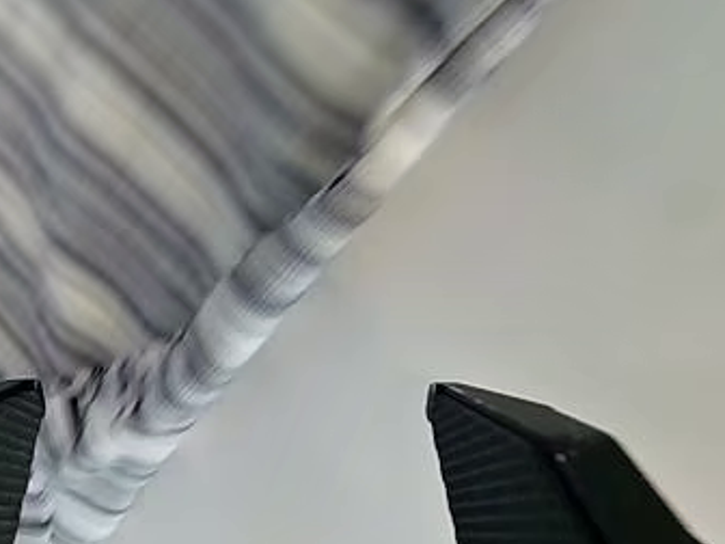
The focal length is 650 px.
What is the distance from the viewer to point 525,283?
0.365ft

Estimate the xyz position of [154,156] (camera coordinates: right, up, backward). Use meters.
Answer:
(-0.041, 0.023, -0.127)

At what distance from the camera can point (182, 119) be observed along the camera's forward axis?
123 mm

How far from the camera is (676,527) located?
6.2 cm

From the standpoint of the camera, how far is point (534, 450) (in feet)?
0.232

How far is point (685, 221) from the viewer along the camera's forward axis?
0.351 feet

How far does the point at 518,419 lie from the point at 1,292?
0.138 m

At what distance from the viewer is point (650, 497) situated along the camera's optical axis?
6.5 centimetres

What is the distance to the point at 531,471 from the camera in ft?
0.230

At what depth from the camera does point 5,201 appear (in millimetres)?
153

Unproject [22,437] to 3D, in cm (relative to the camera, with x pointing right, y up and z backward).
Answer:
(-4.9, -2.3, -8.6)

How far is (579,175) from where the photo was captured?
108 mm

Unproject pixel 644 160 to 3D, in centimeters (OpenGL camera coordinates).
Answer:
(4.0, 1.5, -10.7)
